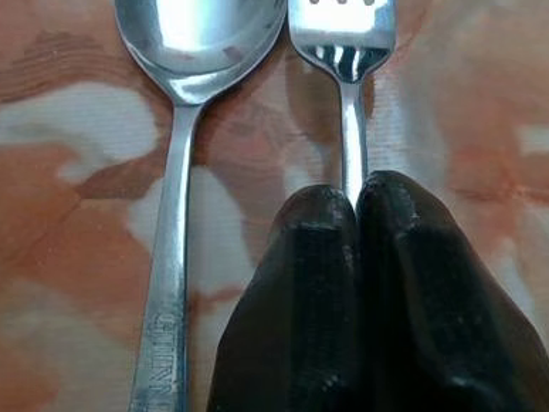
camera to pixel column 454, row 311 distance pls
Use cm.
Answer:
It's about 6.3 cm away.
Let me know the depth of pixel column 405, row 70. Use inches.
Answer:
Depth: 5.3 in.
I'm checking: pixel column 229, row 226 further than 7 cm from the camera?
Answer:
yes
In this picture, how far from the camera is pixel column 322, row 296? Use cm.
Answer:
Around 6.8 cm.
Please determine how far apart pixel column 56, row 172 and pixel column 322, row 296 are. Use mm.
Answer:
Looks like 82 mm.
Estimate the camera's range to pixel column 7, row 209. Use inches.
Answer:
It's 4.9 in away.
